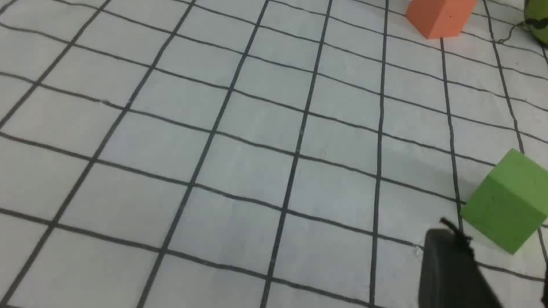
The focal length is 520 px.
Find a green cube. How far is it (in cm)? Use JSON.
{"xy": [514, 199], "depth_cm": 26.8}
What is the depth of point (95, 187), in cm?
24.8
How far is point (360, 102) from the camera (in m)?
0.343
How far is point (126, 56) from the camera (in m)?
0.321
